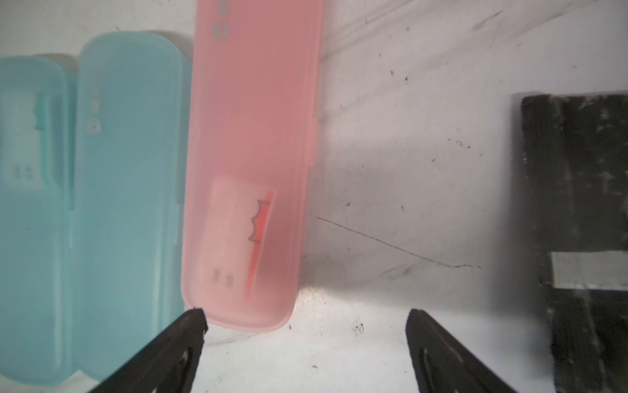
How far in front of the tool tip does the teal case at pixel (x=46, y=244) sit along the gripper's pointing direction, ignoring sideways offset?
roughly 5.7 cm
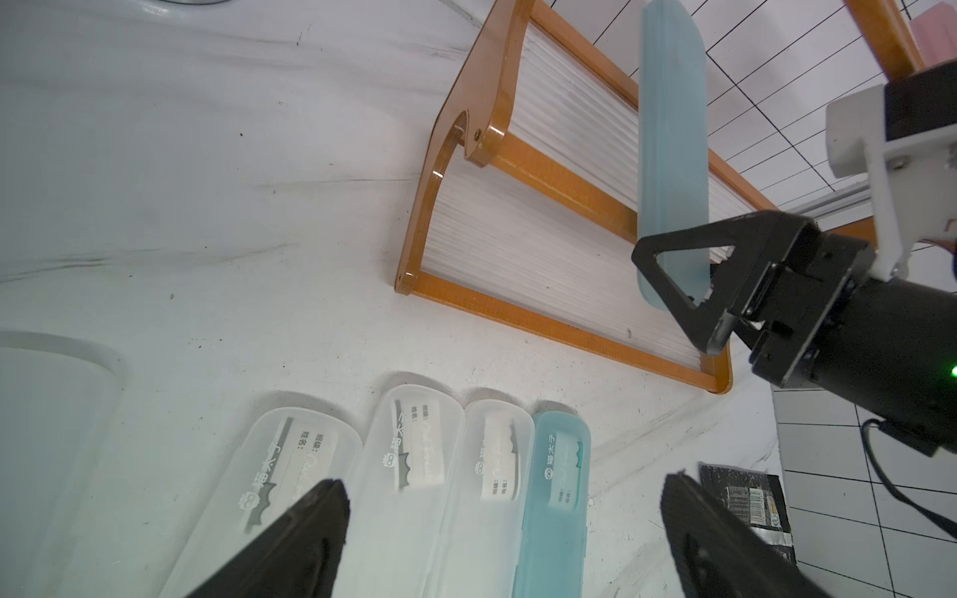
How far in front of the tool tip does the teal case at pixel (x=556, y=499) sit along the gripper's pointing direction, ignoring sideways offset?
roughly 15.1 cm
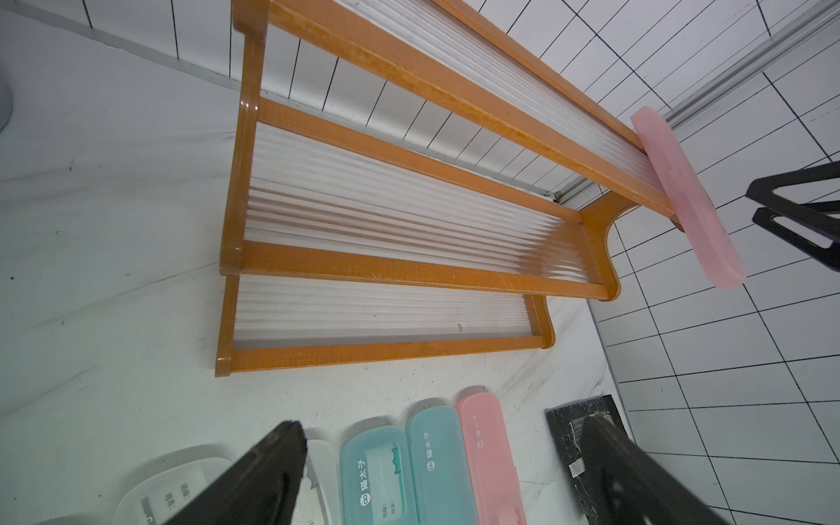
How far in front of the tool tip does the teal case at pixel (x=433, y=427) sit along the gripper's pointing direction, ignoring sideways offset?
roughly 18.1 cm
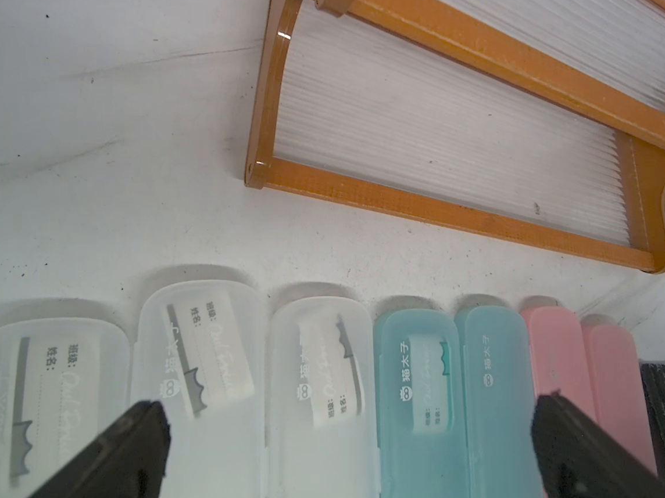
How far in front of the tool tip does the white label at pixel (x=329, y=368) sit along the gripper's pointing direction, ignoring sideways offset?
roughly 13.5 cm
